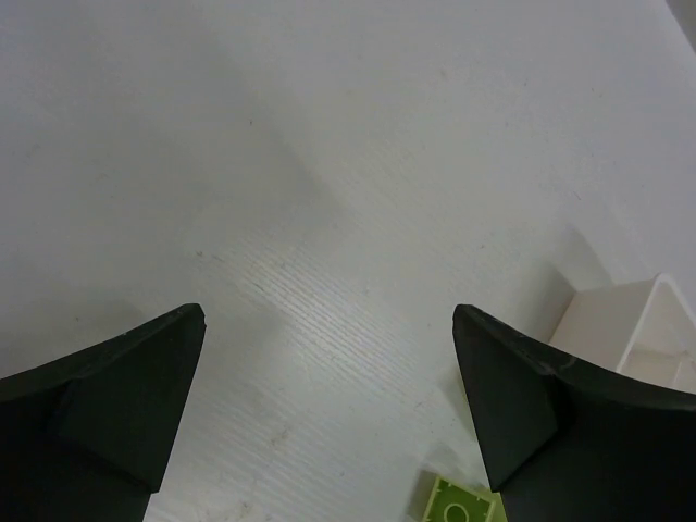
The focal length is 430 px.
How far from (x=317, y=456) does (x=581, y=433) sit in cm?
17.1

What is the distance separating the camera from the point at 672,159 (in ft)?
1.351

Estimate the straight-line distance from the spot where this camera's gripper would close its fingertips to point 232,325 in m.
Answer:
0.073

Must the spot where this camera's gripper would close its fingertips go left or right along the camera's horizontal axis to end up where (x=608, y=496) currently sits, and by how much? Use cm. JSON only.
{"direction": "right", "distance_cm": 4.7}

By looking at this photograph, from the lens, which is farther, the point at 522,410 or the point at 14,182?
the point at 14,182

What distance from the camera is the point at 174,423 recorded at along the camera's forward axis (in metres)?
0.123

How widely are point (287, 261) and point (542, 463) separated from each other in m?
0.156

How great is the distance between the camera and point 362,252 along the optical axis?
0.780 feet

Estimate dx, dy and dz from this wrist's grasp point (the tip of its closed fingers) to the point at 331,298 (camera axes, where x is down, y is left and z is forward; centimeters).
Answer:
(0.0, 0.5, 7.7)

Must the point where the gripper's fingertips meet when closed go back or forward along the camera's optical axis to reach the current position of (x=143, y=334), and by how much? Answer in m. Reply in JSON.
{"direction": "back", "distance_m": 0.040}

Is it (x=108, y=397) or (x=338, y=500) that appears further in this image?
(x=338, y=500)

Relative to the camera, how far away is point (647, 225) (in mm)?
381

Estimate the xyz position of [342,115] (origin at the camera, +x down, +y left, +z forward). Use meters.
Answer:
(-0.085, 0.005, 0.239)

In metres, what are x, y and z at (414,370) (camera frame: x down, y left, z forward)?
(0.060, -0.037, 0.248)

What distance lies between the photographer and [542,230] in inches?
12.24

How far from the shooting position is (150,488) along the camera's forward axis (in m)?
0.109

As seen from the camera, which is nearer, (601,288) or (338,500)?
(338,500)

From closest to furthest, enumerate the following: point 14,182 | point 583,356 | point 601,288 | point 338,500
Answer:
point 14,182, point 338,500, point 583,356, point 601,288

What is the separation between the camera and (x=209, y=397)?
0.635 ft

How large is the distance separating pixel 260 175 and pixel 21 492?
168 mm

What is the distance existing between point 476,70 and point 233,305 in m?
0.229

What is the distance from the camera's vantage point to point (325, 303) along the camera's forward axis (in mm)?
225

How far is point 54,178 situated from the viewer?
172 mm

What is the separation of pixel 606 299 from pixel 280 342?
0.734 feet

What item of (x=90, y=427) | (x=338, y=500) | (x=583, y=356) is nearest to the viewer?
(x=90, y=427)

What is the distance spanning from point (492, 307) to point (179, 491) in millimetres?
207

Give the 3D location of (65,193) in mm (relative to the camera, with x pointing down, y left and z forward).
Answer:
(-31, 117, 174)
